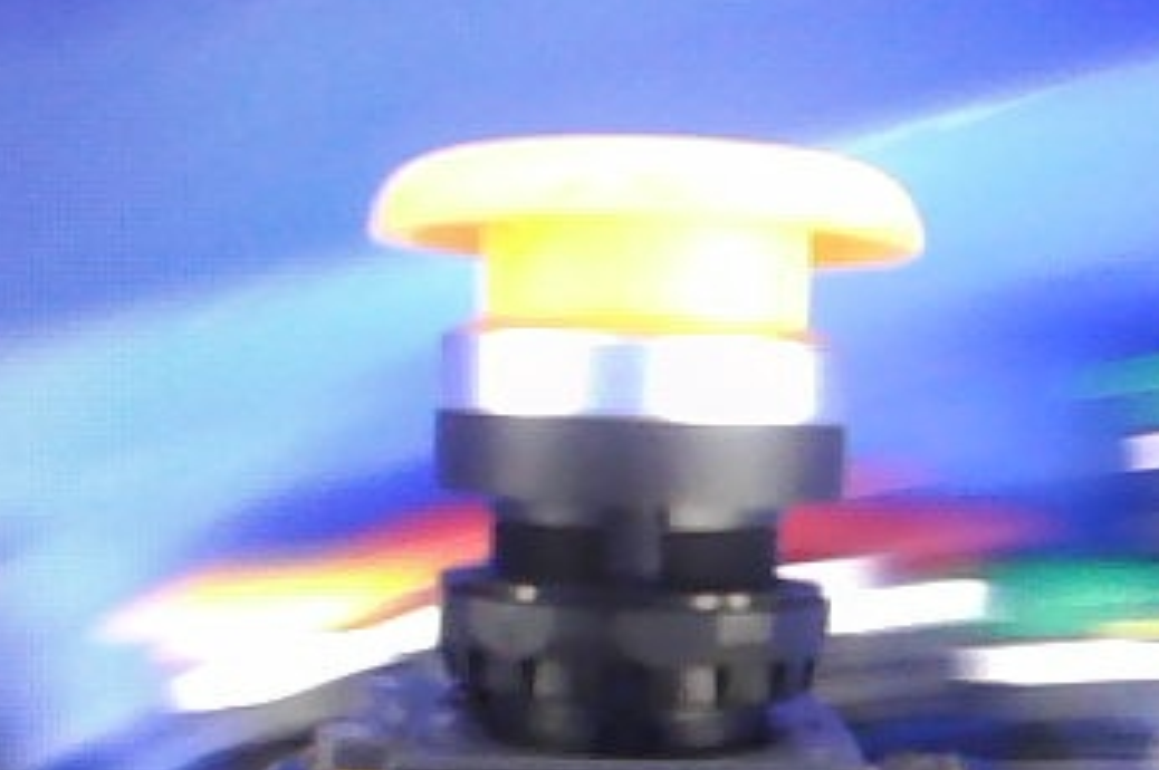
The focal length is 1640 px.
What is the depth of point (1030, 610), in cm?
25.2
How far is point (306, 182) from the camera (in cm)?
26.6
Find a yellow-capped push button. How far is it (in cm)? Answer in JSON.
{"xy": [604, 232], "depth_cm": 10.1}
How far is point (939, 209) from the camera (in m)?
0.28
